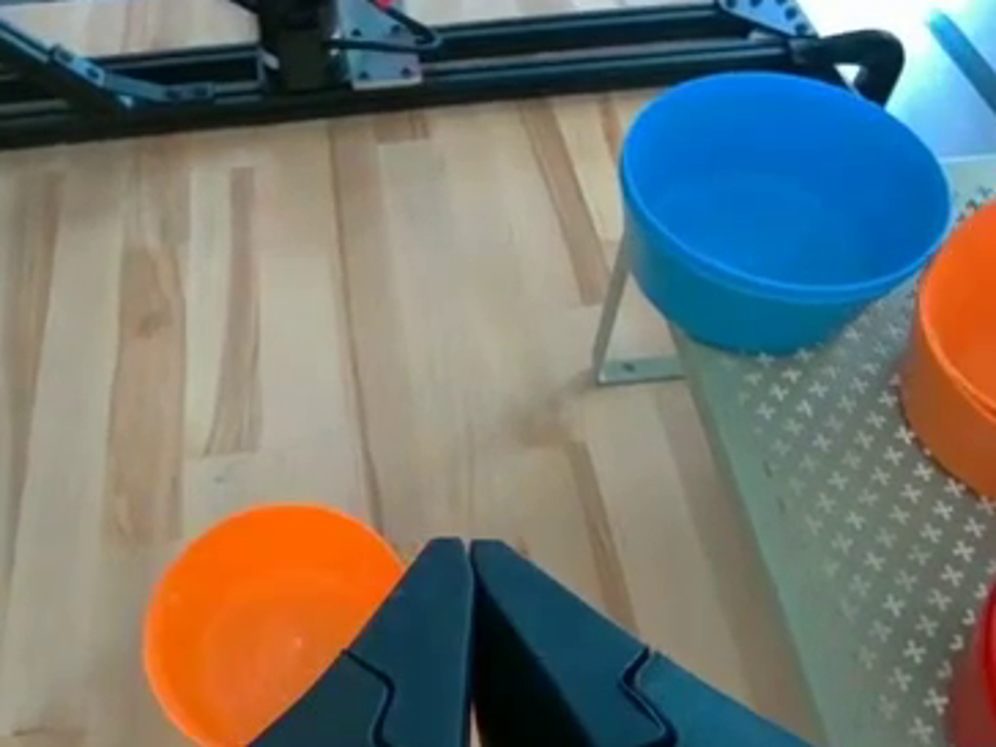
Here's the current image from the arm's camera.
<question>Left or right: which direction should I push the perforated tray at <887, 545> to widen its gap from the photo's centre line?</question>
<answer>Right</answer>
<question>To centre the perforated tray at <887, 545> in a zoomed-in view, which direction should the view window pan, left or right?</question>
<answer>Right</answer>
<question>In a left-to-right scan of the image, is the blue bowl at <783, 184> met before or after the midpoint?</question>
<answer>After</answer>
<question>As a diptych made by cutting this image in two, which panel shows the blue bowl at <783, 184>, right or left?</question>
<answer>Right</answer>
